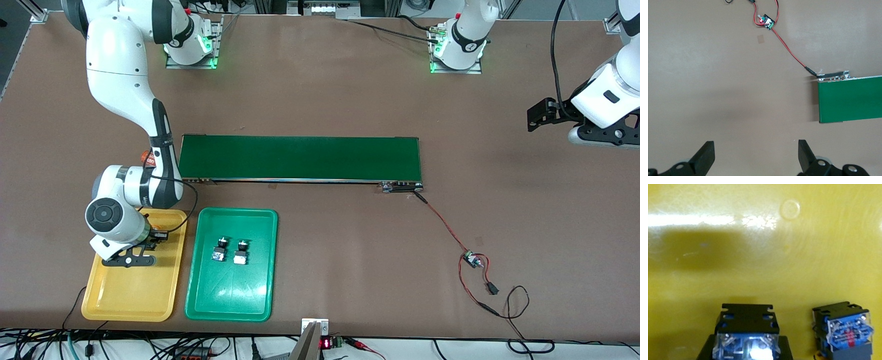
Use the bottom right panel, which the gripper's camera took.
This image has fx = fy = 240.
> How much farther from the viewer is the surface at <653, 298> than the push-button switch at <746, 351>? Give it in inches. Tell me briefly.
About 1.5 inches.
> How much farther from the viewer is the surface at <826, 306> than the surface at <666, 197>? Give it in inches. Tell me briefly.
About 1.4 inches.
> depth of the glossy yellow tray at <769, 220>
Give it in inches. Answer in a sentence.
Its depth is about 6.8 inches.
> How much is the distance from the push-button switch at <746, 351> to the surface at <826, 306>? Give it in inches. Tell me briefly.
approx 3.5 inches
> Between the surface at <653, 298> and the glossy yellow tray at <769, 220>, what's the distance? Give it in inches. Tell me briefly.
About 3.9 inches.
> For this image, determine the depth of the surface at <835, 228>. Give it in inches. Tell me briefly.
Looks like 7.3 inches.
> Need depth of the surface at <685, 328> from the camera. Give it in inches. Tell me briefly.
6.7 inches, roughly.
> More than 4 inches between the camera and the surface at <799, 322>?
yes
